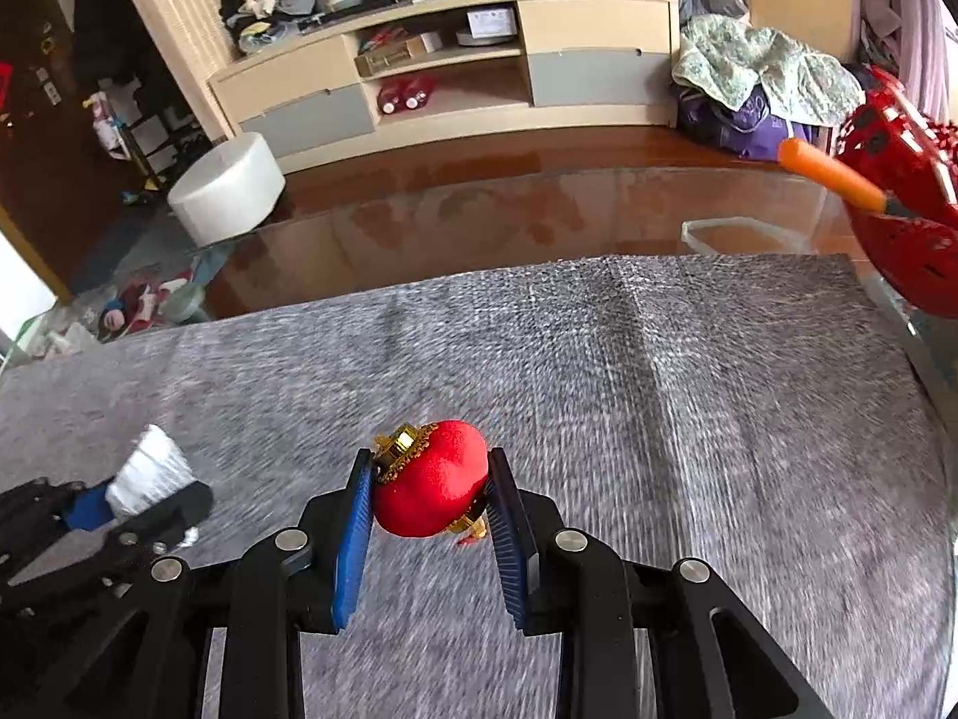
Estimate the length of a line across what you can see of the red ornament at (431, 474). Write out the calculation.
Physical size: about 3.1 cm
Edges: (431, 423), (431, 536)
Size in the image = 536 - 423 = 113 px
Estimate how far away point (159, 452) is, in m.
0.15
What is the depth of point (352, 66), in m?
1.03
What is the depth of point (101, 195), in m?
1.67
